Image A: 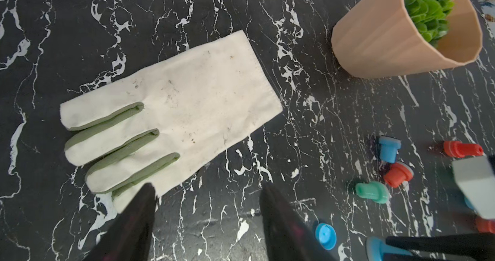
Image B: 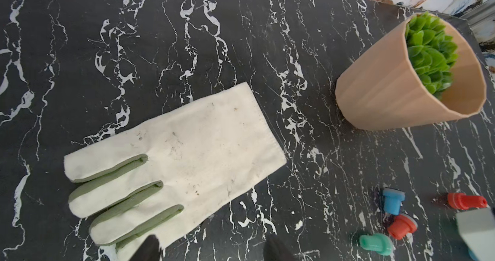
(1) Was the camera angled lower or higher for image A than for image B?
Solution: lower
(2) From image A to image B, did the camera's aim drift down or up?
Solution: up
